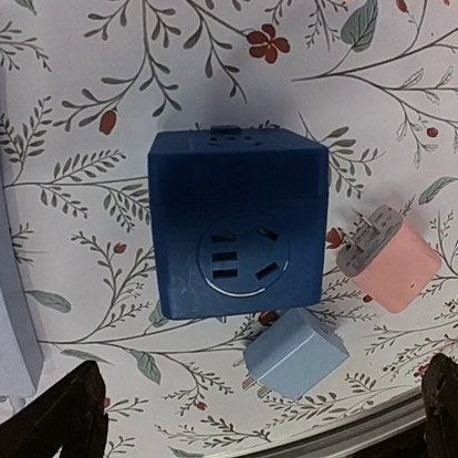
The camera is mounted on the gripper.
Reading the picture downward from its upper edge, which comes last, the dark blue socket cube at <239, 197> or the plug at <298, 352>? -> the plug
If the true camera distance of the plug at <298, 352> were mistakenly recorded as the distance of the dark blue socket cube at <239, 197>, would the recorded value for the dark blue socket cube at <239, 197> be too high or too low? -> too high
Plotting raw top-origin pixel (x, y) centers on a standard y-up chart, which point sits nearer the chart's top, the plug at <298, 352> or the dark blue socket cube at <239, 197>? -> the plug
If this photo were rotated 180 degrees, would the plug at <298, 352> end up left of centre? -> yes
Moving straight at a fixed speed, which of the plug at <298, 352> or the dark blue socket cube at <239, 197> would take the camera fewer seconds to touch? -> the dark blue socket cube
